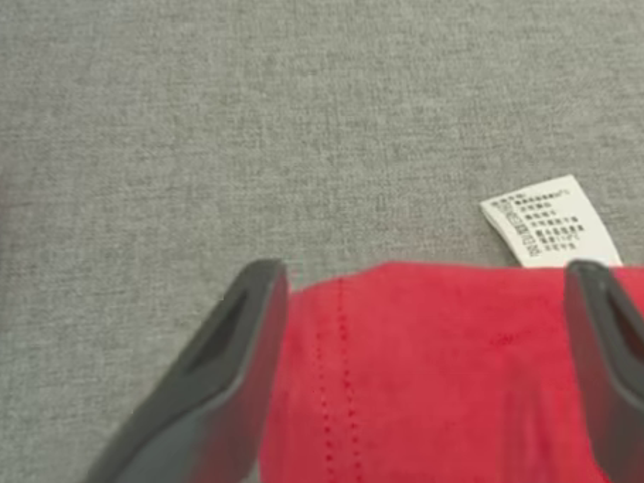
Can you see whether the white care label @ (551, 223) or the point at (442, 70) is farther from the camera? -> the point at (442, 70)
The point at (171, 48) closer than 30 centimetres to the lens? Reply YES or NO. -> YES
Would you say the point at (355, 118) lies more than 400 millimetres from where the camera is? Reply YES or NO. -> NO
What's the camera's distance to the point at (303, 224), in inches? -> 6.6 inches
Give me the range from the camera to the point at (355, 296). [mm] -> 152 millimetres
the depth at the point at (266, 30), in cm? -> 20.4 centimetres
